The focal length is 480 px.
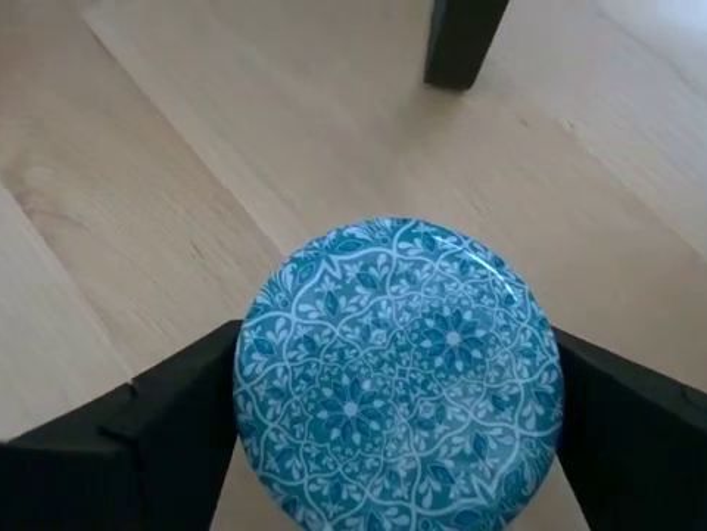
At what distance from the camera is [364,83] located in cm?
15.3

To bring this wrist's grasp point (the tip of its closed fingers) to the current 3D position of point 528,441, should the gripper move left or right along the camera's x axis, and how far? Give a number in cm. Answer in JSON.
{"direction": "right", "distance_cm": 2.1}

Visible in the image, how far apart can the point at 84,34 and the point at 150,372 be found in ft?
0.428

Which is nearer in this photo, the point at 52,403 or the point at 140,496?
the point at 140,496

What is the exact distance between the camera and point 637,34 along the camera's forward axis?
166 mm

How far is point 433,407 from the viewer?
8.5 centimetres

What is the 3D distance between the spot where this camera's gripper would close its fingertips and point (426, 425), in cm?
2.7

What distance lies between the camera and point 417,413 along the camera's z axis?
8.5cm

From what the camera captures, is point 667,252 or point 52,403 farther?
point 667,252

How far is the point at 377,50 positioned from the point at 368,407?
120mm

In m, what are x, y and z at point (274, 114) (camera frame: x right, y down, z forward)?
(-0.024, -0.047, 0.147)

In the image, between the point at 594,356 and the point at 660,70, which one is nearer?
the point at 594,356

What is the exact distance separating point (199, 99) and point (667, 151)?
0.488ft

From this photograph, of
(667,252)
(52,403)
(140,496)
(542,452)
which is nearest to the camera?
(140,496)

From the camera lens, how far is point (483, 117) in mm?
152

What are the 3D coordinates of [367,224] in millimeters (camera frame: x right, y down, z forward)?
(3, -8, 93)

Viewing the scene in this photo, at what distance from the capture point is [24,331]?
124mm

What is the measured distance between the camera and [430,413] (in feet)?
0.279

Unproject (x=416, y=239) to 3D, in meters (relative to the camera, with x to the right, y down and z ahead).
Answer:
(0.012, -0.005, 0.091)

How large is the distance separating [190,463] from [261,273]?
0.212 ft

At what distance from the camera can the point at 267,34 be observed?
0.511 ft

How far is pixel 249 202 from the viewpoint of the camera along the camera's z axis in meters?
0.138

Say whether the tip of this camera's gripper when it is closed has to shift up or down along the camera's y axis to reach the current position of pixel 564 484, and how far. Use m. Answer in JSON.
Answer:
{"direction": "down", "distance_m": 0.037}

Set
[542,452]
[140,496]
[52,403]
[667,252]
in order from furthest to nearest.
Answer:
[667,252] → [52,403] → [542,452] → [140,496]

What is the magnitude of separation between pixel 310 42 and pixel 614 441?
14.0 centimetres

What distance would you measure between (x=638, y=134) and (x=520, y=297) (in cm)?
9.9

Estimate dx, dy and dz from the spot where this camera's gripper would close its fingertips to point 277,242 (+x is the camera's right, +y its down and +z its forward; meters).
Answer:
(-0.031, -0.025, 0.026)
